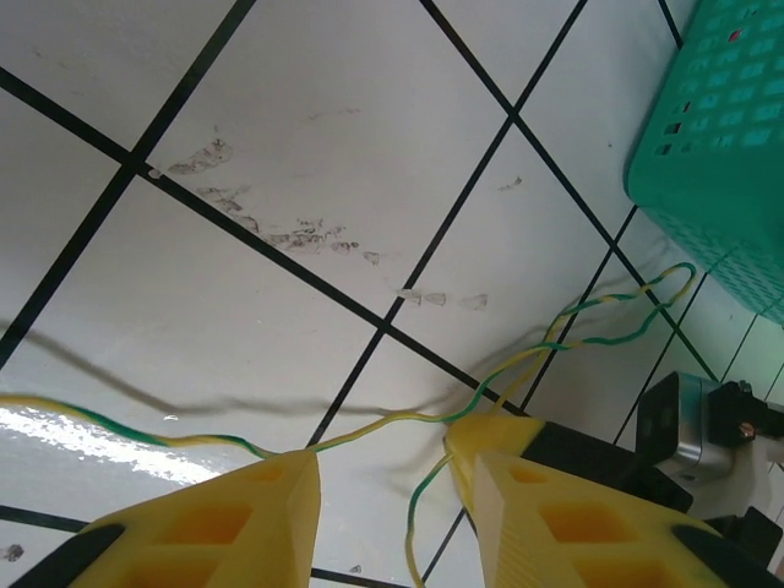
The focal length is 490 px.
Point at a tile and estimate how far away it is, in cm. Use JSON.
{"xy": [338, 128], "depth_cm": 15.8}
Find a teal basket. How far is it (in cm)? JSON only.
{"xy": [706, 164], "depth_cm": 19.9}
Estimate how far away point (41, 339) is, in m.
0.128
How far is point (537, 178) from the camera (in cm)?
21.1
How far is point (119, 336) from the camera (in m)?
0.138
